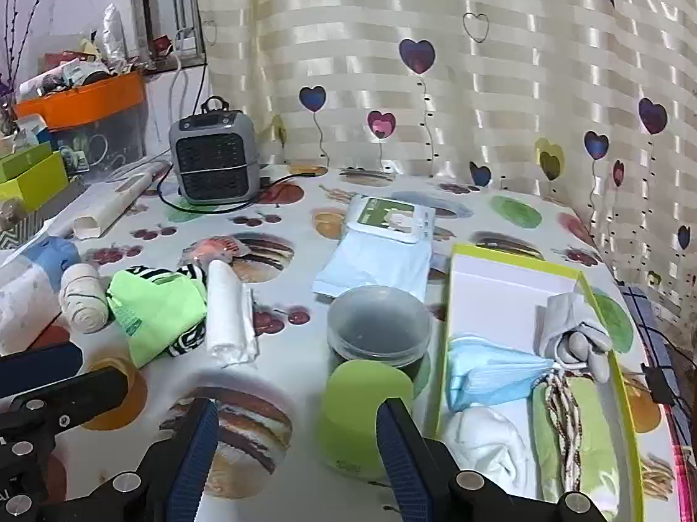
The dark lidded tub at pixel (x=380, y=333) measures 2.7 inches across.
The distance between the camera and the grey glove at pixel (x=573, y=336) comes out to 9.3 inches.
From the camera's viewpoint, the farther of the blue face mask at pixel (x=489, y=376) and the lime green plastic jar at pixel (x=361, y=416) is the blue face mask.
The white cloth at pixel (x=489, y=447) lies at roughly 6.7 inches from the camera.
